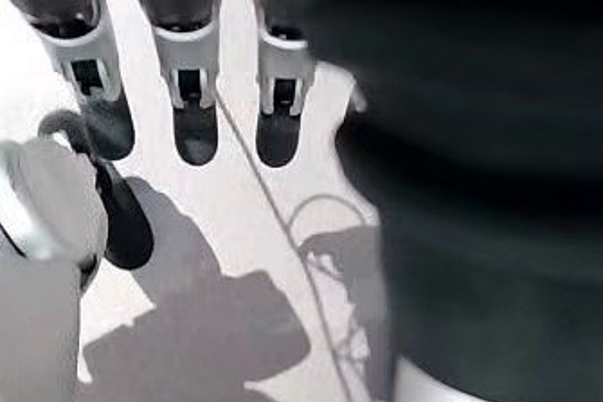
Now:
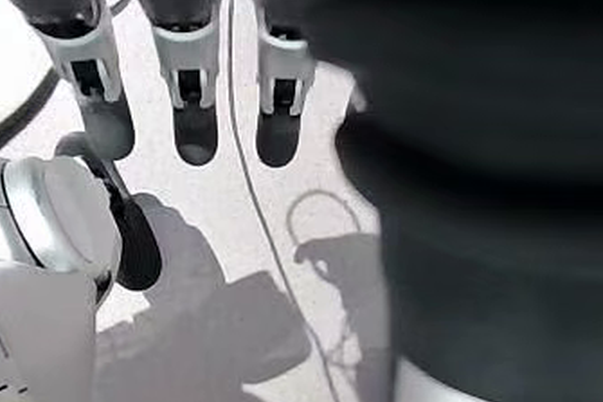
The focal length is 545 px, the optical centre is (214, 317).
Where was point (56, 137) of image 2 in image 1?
[39, 118]
